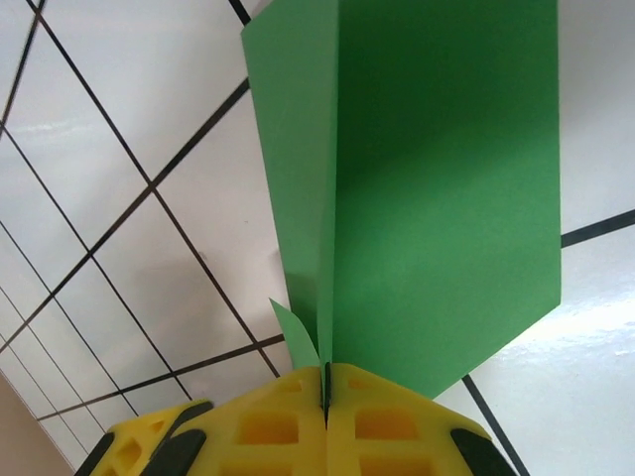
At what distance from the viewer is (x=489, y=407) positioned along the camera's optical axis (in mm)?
152

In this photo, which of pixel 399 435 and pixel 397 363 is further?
pixel 397 363

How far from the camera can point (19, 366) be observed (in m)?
0.47

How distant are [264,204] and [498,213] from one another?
9.2cm

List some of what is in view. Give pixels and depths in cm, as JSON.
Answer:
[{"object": "paper", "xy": [437, 178], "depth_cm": 12.2}]

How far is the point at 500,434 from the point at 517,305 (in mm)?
62

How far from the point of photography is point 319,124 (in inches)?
5.23

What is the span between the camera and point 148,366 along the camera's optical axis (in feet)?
0.95

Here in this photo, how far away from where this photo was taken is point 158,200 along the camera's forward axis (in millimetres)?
204

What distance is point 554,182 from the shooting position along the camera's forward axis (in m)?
0.11

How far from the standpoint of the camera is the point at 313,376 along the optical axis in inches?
3.23

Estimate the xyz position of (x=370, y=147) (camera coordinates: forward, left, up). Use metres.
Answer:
(0.128, -0.017, 0.031)

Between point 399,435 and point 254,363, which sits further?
point 254,363

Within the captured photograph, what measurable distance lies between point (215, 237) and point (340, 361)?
84 millimetres

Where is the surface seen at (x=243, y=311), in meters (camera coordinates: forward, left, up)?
(0.205, 0.038, -0.036)

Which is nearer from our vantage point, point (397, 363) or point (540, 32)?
point (540, 32)

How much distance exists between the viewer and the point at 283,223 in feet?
0.54

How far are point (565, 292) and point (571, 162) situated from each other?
0.04 metres
